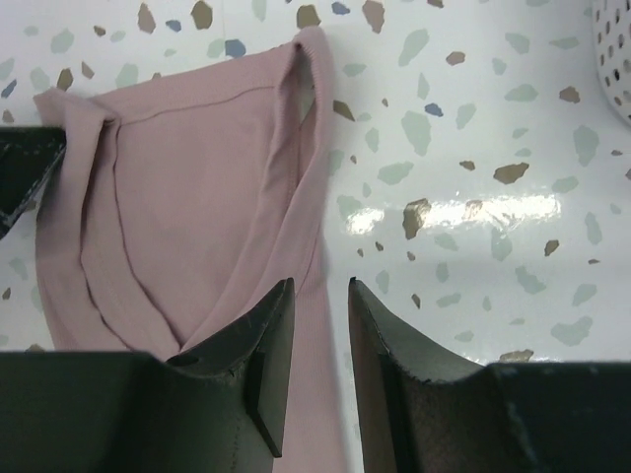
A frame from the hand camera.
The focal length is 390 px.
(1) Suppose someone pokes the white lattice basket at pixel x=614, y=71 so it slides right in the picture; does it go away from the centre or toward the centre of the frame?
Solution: Away from the centre
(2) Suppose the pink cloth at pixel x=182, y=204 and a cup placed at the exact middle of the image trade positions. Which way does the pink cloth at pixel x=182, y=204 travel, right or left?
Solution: Right
